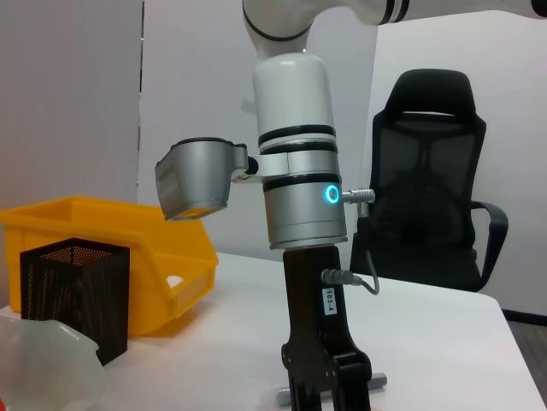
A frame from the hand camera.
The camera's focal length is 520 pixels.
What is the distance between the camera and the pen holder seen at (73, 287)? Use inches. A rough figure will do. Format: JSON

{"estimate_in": 18}

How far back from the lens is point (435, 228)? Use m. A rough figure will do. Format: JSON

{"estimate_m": 2.26}

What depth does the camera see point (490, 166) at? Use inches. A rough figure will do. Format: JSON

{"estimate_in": 93}

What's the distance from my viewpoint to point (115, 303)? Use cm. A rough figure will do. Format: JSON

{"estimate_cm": 50}

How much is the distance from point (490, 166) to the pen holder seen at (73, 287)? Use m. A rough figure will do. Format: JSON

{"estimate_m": 2.25}

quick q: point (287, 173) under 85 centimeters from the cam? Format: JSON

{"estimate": true}

